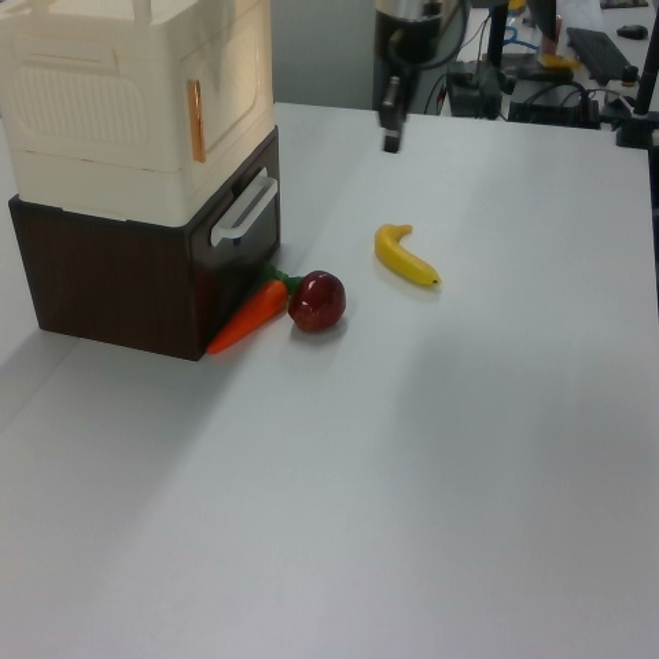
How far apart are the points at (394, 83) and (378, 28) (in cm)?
6.5
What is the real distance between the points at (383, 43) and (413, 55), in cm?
3.8
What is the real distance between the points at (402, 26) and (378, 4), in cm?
4.5
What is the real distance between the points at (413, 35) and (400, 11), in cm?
3.4
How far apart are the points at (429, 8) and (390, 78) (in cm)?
9.3
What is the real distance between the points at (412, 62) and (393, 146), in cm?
12.4
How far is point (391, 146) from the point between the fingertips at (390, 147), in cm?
1.7
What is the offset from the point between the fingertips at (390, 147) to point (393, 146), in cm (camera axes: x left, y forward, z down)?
-0.1, -1.8, 0.2
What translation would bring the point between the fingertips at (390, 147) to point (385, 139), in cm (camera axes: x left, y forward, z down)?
1.0, -2.0, -0.6
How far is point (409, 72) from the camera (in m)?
1.016
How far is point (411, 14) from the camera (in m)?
0.936
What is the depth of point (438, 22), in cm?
96.9
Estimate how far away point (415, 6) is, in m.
0.930
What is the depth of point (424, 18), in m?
0.956
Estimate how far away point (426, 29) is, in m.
0.957
